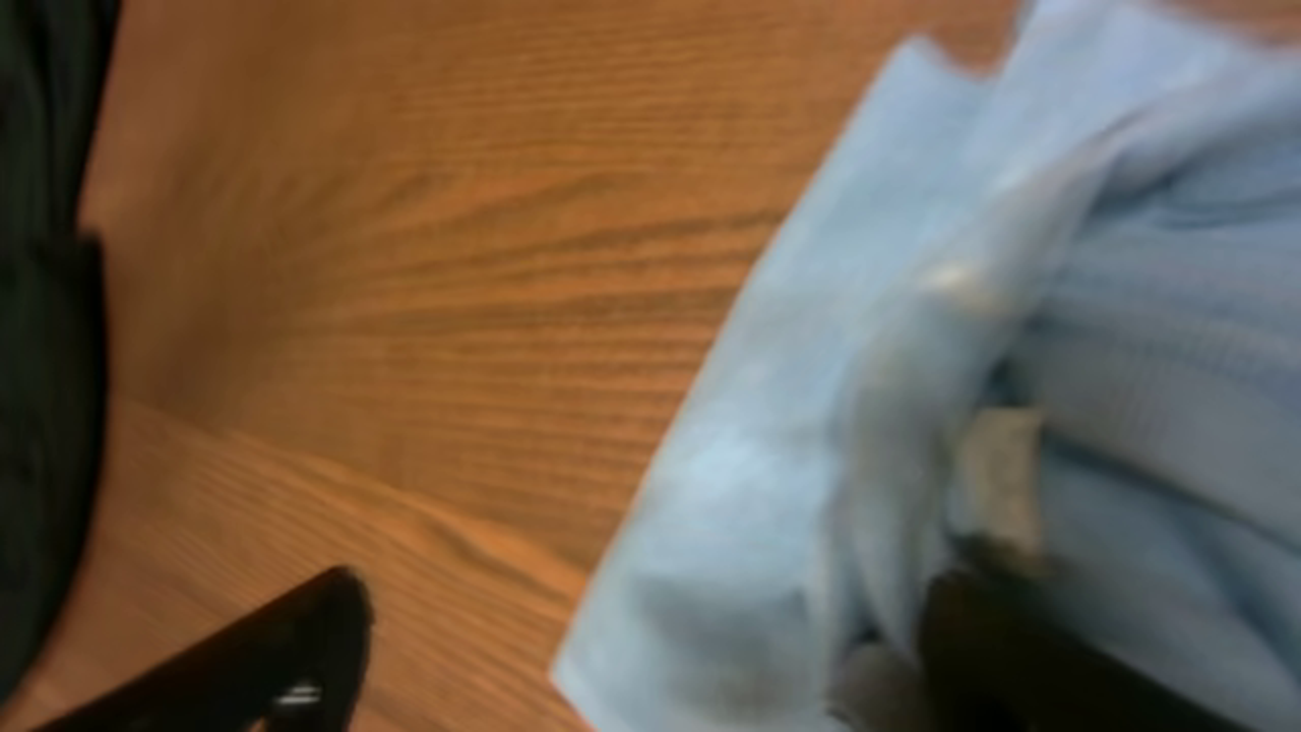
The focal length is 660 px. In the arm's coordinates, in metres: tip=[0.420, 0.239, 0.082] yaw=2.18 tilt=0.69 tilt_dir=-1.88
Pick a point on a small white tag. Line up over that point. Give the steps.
Small white tag: pixel (1001, 440)
Going straight down, the gripper lands at: (783, 534)
Gap right in the image ≈ 0.048 m
Gap up in the image ≈ 0.023 m
Image right, in the arm's axes = (cos(yaw), sin(yaw)) = (cos(2.18), sin(2.18)) = (-0.572, 0.820)
Image up, in the arm's axes = (-sin(yaw), cos(yaw)) = (-0.820, -0.572)
Move = gap right × image right + gap up × image up = 0.048 × (-0.572, 0.820) + 0.023 × (-0.820, -0.572) = (-0.046, 0.026) m
Target = tip + move = (0.420, 0.239) + (-0.046, 0.026) = (0.374, 0.265) m
Length of the move = √((-0.046)² + 0.026²) = 0.053 m
Lined up to begin with (within 0.02 m)? 0.053 ≥ 0.02, so no
